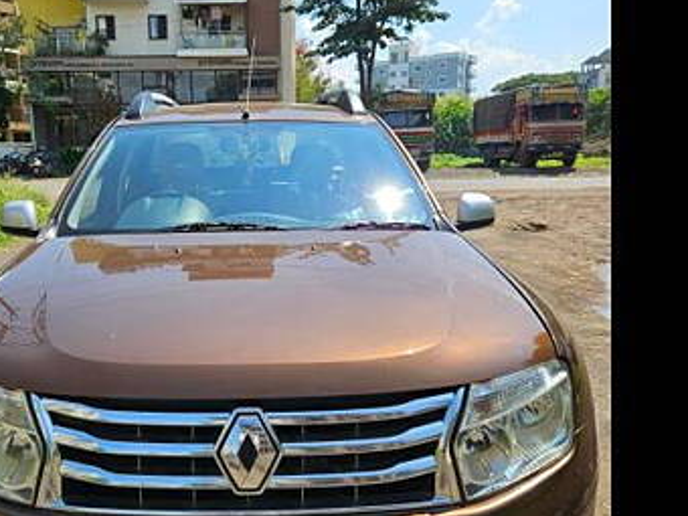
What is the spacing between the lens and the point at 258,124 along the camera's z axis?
304cm

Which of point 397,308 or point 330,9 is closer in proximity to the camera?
point 397,308

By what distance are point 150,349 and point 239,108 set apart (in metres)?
2.09

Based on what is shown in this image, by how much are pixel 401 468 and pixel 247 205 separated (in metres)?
1.37

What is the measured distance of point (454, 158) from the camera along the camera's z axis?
3602 cm

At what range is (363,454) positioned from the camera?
1.44m

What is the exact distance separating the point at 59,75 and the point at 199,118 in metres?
30.0

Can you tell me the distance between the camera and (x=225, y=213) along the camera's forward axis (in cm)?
250

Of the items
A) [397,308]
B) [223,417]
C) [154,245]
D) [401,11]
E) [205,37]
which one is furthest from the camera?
[205,37]

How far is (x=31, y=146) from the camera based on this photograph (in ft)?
89.2

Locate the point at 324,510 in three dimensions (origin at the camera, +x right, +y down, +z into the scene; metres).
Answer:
(-0.04, 0.53, 1.41)

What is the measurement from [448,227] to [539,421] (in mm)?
1057

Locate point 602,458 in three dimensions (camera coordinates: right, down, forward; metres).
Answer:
(1.10, 0.87, 3.07)

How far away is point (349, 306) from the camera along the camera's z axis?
1.69 meters

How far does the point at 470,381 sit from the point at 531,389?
17 centimetres

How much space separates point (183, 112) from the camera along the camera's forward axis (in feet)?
10.8

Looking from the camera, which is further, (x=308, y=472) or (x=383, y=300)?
(x=383, y=300)

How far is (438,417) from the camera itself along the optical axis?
1.50m

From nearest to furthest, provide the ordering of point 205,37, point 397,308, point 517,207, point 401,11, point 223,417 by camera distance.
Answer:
point 223,417 < point 397,308 < point 517,207 < point 401,11 < point 205,37

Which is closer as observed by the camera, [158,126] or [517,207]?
[158,126]

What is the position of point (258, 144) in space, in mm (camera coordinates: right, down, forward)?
(-373, -490, 2913)

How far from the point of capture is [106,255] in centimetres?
207

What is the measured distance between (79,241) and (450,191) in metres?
15.6
